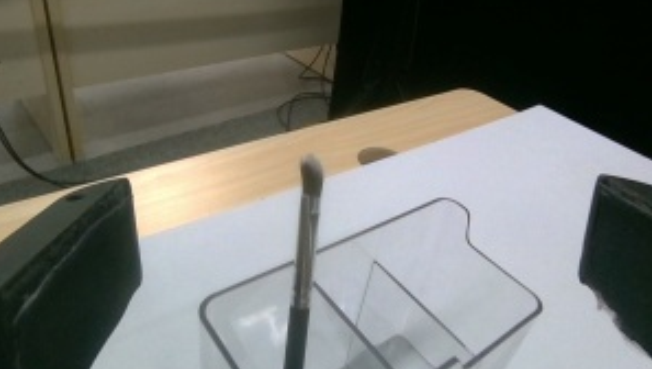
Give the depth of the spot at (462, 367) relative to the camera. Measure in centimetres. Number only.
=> 15.9
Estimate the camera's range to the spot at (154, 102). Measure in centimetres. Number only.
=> 176.4
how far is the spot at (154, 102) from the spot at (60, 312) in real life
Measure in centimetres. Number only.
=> 183.4
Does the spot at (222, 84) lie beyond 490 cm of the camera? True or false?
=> false
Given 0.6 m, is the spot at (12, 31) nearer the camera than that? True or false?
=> false
